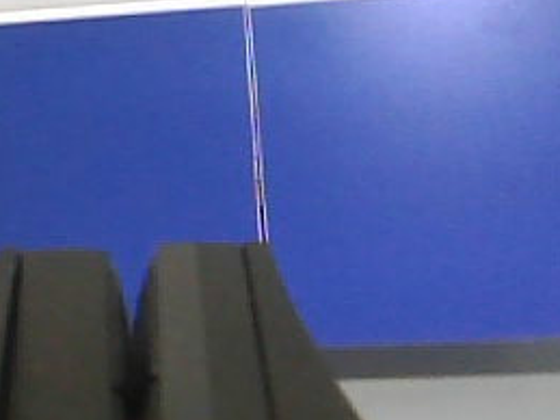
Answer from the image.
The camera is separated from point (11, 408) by 4in.
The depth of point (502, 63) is 35in.
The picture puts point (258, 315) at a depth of 4in.
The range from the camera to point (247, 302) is 4in.
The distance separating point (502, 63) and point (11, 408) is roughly 32in.
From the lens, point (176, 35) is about 33in away.
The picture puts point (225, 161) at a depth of 37in.
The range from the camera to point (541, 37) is 34in.
